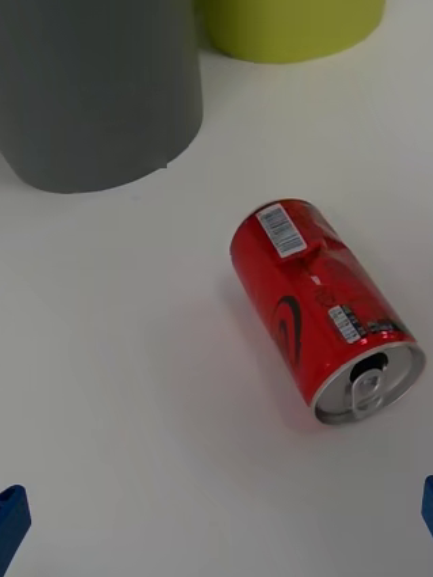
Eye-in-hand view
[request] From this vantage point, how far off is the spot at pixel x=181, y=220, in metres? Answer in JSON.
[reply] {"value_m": 0.353}
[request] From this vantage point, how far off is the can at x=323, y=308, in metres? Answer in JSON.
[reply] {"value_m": 0.220}
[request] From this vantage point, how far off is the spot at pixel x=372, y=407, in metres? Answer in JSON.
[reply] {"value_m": 0.231}
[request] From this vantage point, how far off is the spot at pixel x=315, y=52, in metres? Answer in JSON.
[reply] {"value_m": 0.460}
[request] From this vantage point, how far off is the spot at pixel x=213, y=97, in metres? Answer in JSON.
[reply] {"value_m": 0.454}
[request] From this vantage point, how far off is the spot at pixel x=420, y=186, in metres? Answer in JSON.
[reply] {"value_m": 0.331}
